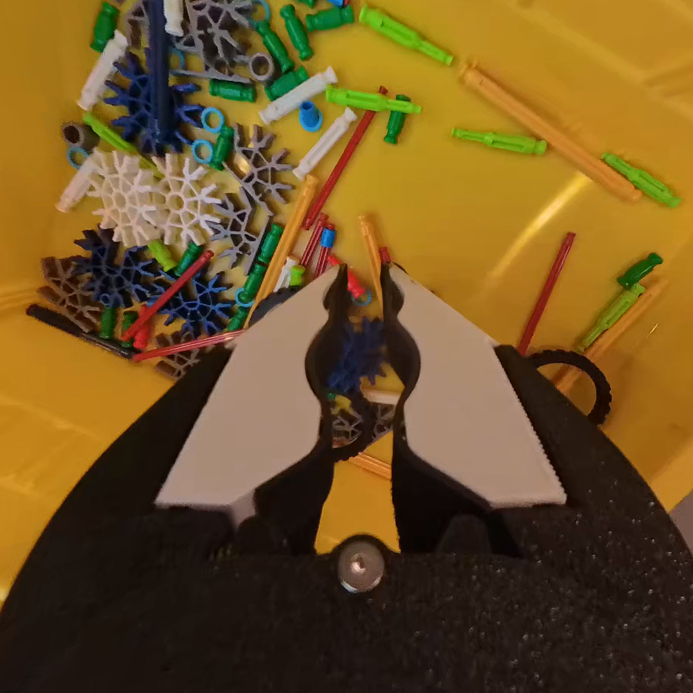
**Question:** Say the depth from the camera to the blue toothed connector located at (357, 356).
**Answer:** Roughly 18 centimetres.

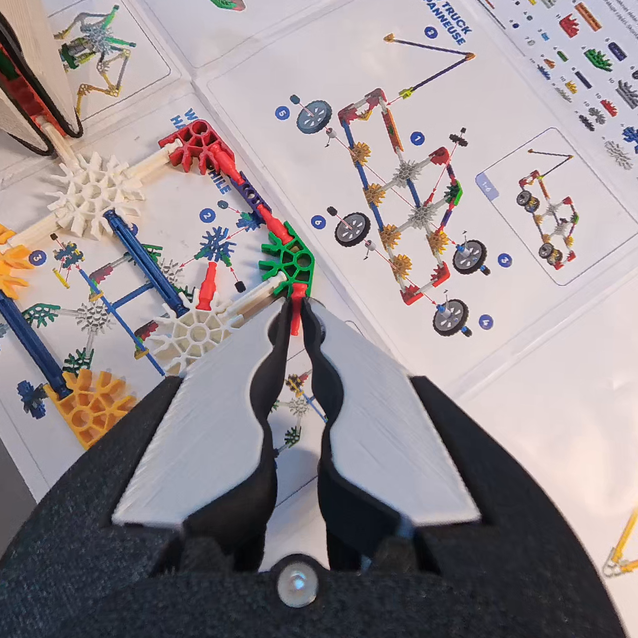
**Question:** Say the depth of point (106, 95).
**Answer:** Roughly 17 centimetres.

